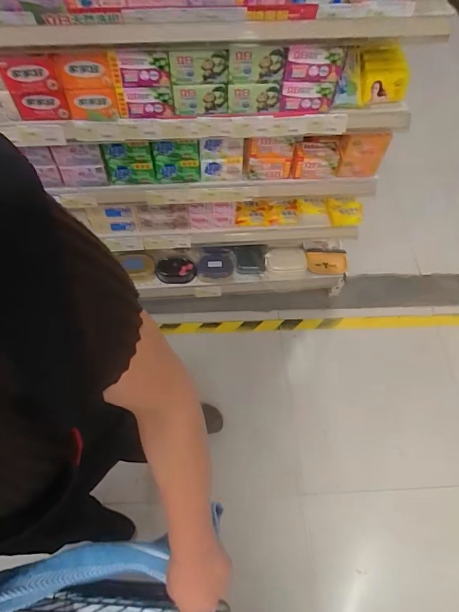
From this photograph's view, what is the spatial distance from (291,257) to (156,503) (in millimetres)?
873

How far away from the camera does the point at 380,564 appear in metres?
1.191

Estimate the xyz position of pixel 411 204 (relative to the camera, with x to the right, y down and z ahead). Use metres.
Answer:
(0.949, -0.529, 2.153)

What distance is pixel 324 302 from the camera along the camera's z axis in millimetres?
1549

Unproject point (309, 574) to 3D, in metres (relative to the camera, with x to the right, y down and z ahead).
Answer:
(0.227, 0.765, 1.177)

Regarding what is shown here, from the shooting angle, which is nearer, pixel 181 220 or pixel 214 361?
pixel 181 220

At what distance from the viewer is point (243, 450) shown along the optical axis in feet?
4.486

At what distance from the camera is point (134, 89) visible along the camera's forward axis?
32.57 inches

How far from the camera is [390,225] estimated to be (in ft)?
7.154

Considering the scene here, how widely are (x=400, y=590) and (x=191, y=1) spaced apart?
4.924 ft

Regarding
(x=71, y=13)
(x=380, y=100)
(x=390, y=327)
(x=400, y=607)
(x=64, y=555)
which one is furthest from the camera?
(x=390, y=327)

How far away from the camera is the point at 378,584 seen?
3.833 ft

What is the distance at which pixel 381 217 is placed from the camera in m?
2.192

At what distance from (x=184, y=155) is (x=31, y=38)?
37.7cm

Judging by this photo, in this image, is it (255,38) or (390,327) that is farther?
(390,327)

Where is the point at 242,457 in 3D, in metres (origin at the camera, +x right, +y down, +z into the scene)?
(0.042, 0.494, 1.348)

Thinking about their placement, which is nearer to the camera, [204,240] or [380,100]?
[380,100]

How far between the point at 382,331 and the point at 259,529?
794 mm

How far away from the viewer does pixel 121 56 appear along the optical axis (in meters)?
0.762

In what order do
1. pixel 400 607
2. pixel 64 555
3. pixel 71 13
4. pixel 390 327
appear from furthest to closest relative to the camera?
pixel 390 327 > pixel 400 607 > pixel 71 13 > pixel 64 555

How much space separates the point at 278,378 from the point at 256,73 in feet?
3.198

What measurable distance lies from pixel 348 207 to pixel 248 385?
68.7 cm

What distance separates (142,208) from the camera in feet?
3.714
